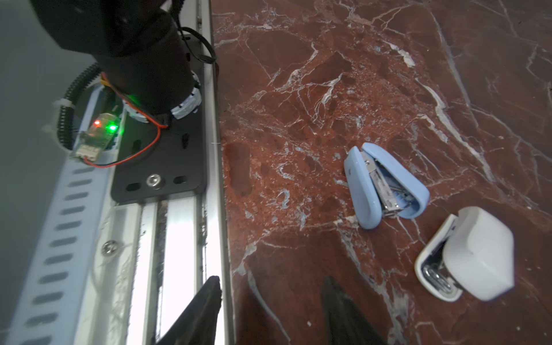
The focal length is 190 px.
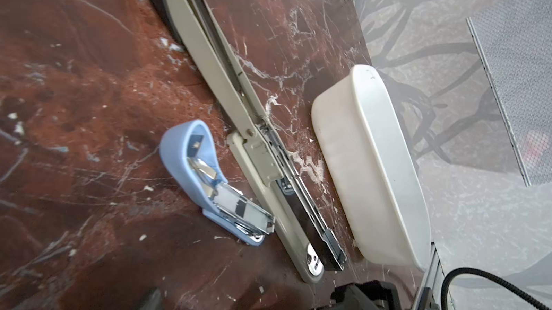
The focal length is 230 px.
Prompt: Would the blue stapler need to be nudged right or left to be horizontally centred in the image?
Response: Right.

